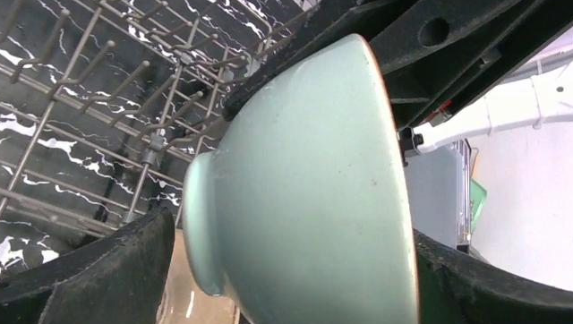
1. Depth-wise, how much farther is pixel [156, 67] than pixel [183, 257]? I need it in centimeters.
It's 17.5 centimeters farther away.
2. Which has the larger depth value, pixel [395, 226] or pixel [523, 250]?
Pixel [523, 250] is further away.
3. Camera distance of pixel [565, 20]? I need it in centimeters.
I'd estimate 12.8 centimeters.
